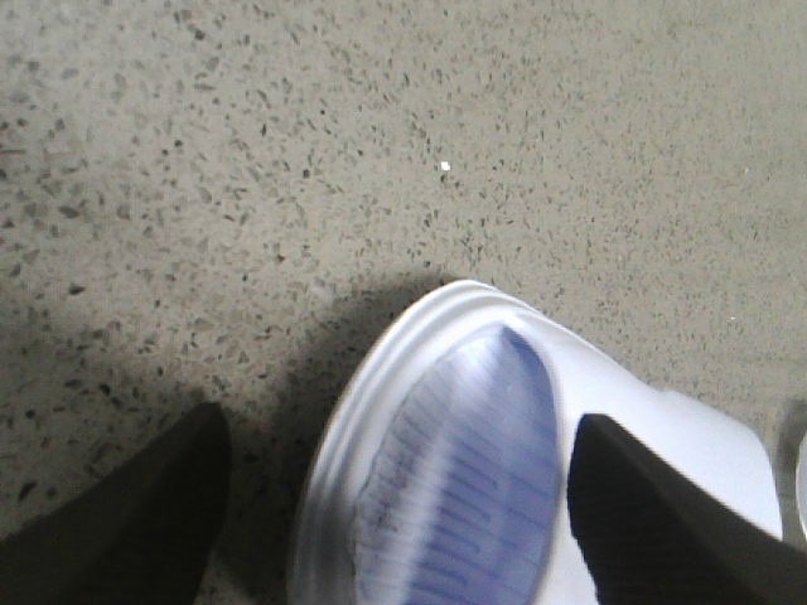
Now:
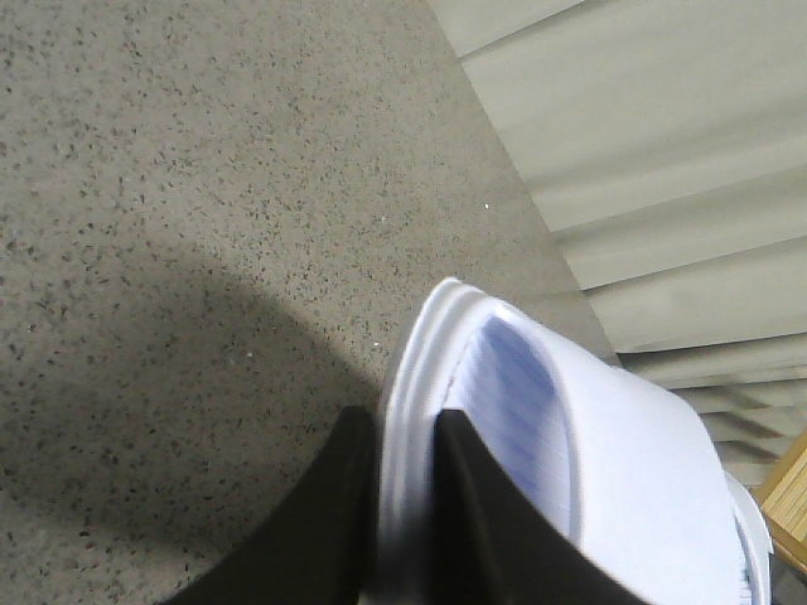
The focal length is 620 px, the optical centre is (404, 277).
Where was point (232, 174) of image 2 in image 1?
[616, 112]
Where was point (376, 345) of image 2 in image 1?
[733, 320]
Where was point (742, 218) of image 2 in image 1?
out of view
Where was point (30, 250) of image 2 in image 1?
[459, 184]
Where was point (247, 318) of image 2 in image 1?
[622, 274]
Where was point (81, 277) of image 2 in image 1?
[494, 217]
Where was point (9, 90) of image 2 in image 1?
[447, 14]
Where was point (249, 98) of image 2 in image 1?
[634, 25]
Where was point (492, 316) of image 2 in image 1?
moved
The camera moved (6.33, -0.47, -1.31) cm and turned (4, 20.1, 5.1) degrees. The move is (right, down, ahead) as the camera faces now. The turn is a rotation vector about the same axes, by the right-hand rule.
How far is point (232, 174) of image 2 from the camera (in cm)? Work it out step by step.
Match in image 1: (616, 112)
Lens distortion: small
Without the rotation = (616, 112) rotated by (-4, -20.1, -5.1) degrees = (377, 157)
Parallax in x = 377 - 232 = 145 px
Pixels from centre = 377 - 404 = -27 px
Depth = (focal length × move right - pixels from centre × move ahead) / parallax = (620 × 6.33 - (-27) × (-1.31)) / 145 = (3924.6 - 35.37) / 145 = 3889.23 / 145 = 26.8 cm
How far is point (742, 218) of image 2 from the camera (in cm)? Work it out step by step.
Match in image 1: out of view, so can't triangulate
Depth ≈ 68.6 cm
